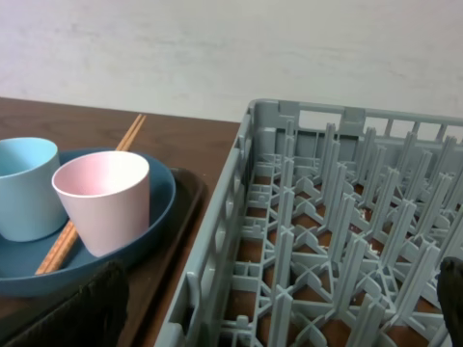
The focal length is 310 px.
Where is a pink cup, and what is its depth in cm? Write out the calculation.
Pixel: (101, 183)
Endpoints: (89, 154), (134, 238)
Apparent size = sqrt((134 - 89)^2 + (238 - 154)^2) = 95 px
True size: about 9.2 cm
Distance = focal length * true size / apparent size = 310 * 9.2 / 95 = 30.0 cm
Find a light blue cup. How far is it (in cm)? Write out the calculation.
Pixel: (13, 163)
Endpoints: (9, 139), (22, 241)
Apparent size = sqrt((22 - 9)^2 + (241 - 139)^2) = 103 px
True size: about 10.2 cm
Distance = focal length * true size / apparent size = 310 * 10.2 / 103 = 30.7 cm
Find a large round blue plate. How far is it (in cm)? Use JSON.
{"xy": [5, 260], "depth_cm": 28.5}
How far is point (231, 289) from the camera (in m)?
0.280
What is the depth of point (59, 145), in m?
0.488
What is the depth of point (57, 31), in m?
0.561
